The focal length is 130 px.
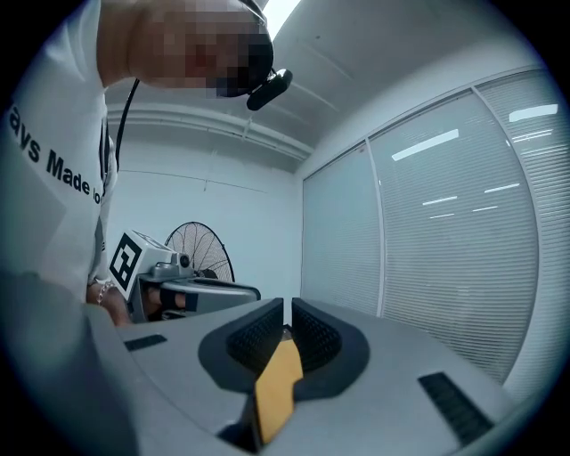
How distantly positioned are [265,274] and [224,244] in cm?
66.9

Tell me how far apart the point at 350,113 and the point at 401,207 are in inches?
49.87

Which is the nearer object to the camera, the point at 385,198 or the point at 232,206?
the point at 385,198

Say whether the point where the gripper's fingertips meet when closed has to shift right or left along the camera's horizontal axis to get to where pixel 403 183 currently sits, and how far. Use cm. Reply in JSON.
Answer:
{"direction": "right", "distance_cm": 87.6}

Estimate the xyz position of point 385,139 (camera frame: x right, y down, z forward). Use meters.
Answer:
(0.862, -0.806, 0.898)

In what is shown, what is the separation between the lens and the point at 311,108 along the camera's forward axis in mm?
1671

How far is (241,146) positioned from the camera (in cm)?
187.9

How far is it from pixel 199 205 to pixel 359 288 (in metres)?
2.010

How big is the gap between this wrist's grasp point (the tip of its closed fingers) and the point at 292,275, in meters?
1.844

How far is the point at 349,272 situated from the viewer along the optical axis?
116.6 centimetres

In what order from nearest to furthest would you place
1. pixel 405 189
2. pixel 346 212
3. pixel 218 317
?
pixel 218 317 < pixel 405 189 < pixel 346 212

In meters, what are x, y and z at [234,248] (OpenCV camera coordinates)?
(-0.679, 0.238, 1.655)

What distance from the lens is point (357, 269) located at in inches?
43.10

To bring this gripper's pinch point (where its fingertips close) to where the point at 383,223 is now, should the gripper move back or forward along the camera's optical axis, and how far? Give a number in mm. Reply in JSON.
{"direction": "forward", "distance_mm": 825}

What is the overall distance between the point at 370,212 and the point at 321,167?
0.918 m

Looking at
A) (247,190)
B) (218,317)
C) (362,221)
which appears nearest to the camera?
(218,317)

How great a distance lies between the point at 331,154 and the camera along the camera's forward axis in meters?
1.465

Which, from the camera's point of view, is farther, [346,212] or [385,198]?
[346,212]

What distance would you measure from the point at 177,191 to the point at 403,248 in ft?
7.990

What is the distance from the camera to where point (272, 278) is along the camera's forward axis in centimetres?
177.8

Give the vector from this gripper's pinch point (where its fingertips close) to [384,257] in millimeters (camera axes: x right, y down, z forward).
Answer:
(749, 157, 787)

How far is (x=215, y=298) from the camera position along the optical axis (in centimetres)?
10.2

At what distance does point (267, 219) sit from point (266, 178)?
65.9 cm

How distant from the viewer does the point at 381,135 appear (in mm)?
923

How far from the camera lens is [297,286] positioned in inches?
72.46

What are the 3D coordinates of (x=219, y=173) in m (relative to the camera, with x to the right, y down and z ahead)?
(-0.958, -0.807, 1.696)

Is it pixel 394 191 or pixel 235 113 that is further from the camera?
pixel 235 113
